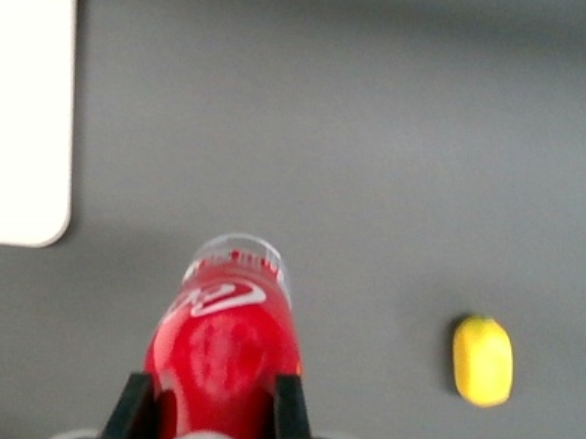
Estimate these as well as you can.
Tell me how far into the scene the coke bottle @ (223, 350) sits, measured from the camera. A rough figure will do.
15 centimeters
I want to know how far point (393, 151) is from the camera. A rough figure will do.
53 centimeters
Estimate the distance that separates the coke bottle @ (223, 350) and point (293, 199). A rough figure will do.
39 centimeters
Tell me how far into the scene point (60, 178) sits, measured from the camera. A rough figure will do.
51 centimeters
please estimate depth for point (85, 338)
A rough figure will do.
54 centimeters
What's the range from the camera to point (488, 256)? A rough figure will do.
56 centimeters
